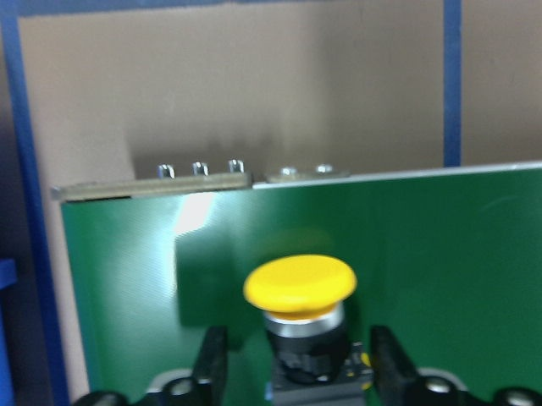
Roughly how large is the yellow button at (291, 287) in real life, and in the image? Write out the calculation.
Actual size ≈ 3.9 cm
Endpoints: (244, 291), (356, 282)
Apparent size = sqrt((356 - 244)^2 + (291 - 282)^2) = 112 px
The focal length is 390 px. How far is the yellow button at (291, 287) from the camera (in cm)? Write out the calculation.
Depth = focal length * actual size / apparent size = 390 * 3.9 / 112 = 13.6 cm
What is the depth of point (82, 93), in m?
0.214
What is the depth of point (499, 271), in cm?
16.2
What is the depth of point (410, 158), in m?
0.223
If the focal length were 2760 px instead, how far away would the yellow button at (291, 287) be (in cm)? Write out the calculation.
Depth = focal length * actual size / apparent size = 2760 * 3.9 / 112 = 96.1 cm
